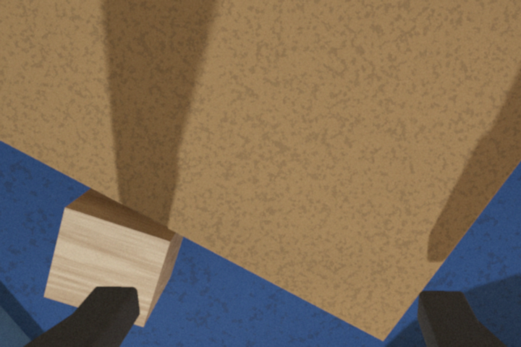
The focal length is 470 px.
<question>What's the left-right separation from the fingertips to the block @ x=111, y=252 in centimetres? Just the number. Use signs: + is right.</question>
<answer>-4.9</answer>
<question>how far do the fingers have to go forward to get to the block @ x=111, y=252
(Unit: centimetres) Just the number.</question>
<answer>1.9</answer>
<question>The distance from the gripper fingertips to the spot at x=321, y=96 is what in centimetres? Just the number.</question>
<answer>5.2</answer>
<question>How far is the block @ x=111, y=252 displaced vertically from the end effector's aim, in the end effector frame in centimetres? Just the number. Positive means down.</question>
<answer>-0.3</answer>
